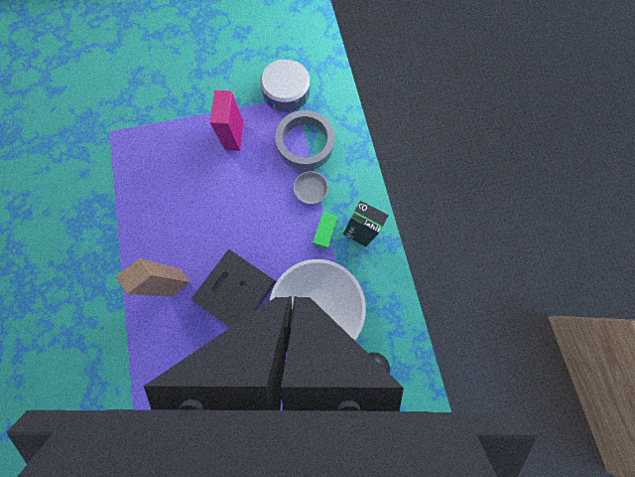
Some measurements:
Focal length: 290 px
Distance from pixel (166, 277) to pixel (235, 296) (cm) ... 9.4
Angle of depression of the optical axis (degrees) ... 77
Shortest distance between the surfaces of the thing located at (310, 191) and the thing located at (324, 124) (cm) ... 0.8
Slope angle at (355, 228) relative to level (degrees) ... 90
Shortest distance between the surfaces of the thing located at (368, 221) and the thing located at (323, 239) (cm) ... 1.6
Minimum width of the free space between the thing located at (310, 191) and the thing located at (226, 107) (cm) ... 11.2
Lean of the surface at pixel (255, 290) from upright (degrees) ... 90
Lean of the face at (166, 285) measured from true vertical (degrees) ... 0
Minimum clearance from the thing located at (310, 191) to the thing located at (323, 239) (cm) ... 1.9
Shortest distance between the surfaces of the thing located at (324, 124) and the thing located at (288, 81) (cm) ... 1.6
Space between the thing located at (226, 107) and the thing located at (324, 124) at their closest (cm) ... 6.1
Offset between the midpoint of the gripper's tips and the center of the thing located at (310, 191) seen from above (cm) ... 18.8
